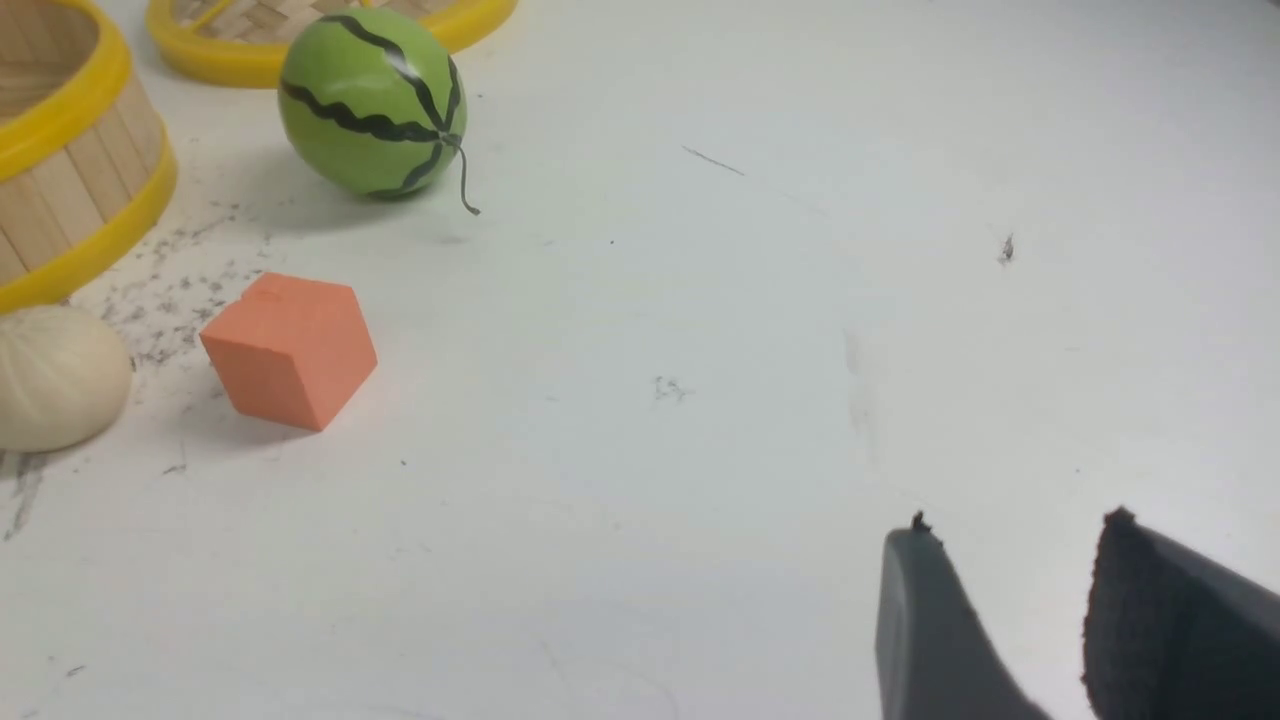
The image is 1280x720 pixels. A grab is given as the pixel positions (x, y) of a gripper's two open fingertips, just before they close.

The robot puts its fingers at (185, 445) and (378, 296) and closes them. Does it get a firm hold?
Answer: Yes

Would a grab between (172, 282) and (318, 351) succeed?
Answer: No

